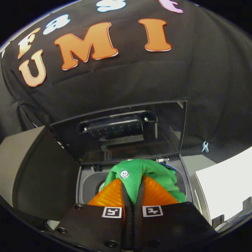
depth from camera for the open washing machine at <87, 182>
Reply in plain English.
Seen from the camera, the open washing machine at <87, 182> lies at a depth of 357 mm.
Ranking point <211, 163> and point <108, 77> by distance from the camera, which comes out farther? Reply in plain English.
Given point <211, 163> and point <108, 77>, the farther one from the lens is point <211, 163>.
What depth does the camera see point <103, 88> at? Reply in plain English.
Seen from the camera, point <103, 88> lies at a depth of 741 mm.
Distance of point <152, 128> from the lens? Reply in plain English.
In this image, the depth of point <152, 128> is roughly 295 mm.
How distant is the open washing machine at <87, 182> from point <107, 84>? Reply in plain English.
The distance of point <107, 84> from the open washing machine at <87, 182> is about 661 mm.
